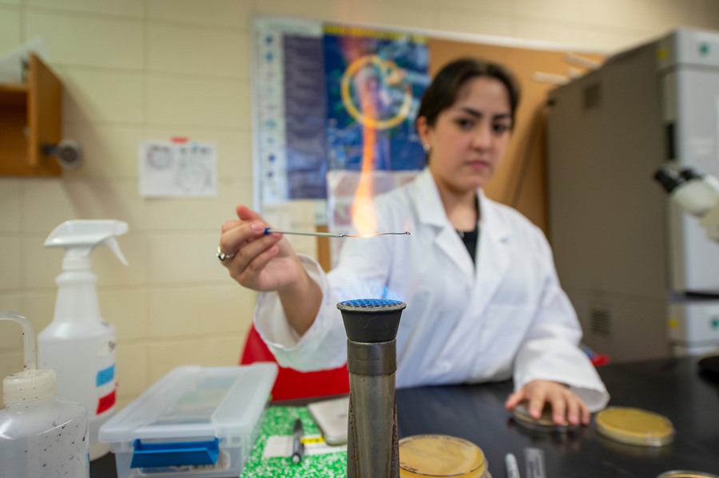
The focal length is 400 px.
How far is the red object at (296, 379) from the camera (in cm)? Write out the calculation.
Endpoints: (243, 348), (348, 392)
Physical span ≈ 30.3 cm
Span in the image = √((348 - 243)² + (392 - 348)²) = 114 px
Distance from the camera = focal length · physical span / span in the image = 400 · 30.3 / 114 = 106.3 cm
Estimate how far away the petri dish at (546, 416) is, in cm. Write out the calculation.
Endpoints: (517, 422), (568, 423)
Physical span ≈ 9.5 cm
Span in the image = √((568 - 517)² + (423 - 422)²) = 51 px
Distance from the camera = focal length · physical span / span in the image = 400 · 9.5 / 51 = 74.5 cm
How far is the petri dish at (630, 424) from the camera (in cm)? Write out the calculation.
Endpoints: (595, 418), (674, 434)
Physical span ≈ 14.3 cm
Span in the image = √((674 - 595)² + (434 - 418)²) = 81 px
Distance from the camera = focal length · physical span / span in the image = 400 · 14.3 / 81 = 70.6 cm
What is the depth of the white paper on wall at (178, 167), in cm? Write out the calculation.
Endpoints: (138, 167), (216, 167)
Physical span ≈ 30.7 cm
Span in the image = 216 - 138 = 78 px
Distance from the camera = focal length · physical span / span in the image = 400 · 30.7 / 78 = 157.4 cm
